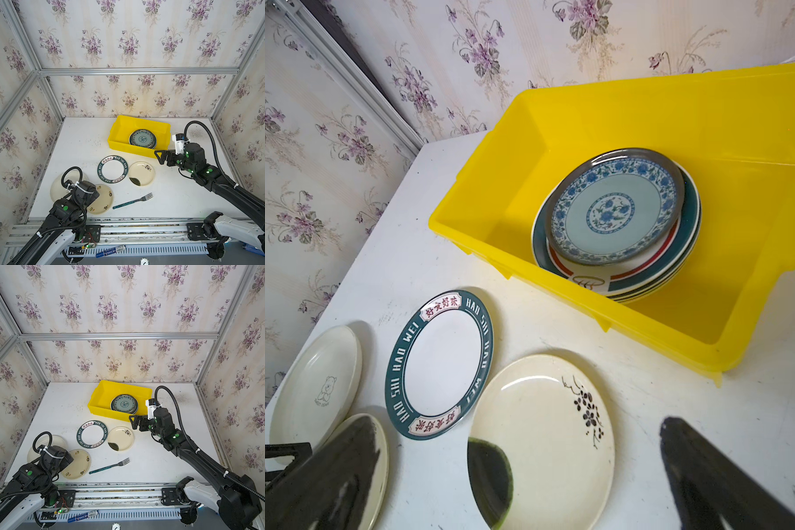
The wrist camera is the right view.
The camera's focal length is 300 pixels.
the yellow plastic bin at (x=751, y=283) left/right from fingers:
Right: 14.6 cm
